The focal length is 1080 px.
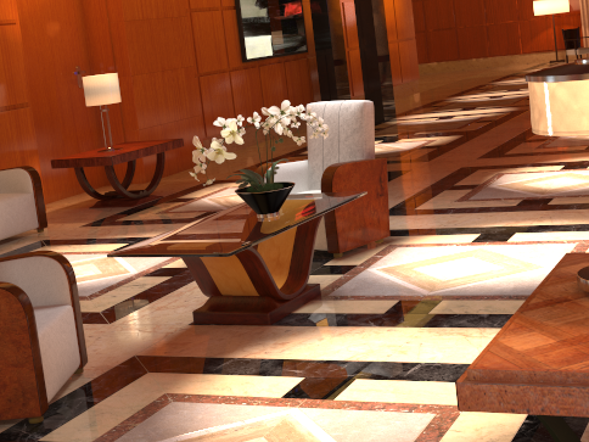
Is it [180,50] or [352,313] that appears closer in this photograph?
[352,313]

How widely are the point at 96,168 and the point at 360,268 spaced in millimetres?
6066

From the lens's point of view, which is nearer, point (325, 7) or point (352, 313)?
point (352, 313)

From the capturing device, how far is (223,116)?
13.8 meters

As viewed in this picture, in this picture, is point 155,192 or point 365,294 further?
point 155,192

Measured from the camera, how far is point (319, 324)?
5.48m

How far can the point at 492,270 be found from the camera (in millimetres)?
6134

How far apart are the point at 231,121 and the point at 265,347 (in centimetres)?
140

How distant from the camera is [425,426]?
3976mm

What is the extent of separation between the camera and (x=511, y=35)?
86.1 ft

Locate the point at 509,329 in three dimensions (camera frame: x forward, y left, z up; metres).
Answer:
(2.96, -0.59, -0.29)

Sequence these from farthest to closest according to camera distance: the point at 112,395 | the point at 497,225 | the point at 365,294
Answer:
1. the point at 497,225
2. the point at 365,294
3. the point at 112,395

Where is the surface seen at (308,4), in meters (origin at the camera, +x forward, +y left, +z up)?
(16.31, -0.21, 3.31)

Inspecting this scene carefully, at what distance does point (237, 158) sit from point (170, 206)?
3.30m

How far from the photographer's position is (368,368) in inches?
185

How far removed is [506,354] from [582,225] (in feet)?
14.7

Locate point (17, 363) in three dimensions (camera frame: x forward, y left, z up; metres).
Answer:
(4.44, 1.12, -0.57)

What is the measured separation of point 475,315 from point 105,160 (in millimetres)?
5401

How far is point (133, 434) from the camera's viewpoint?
4.28 m

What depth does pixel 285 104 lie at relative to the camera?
5867 mm

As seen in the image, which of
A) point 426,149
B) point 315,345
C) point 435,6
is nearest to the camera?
point 315,345

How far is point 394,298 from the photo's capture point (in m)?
5.79

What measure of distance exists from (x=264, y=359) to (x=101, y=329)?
4.21ft
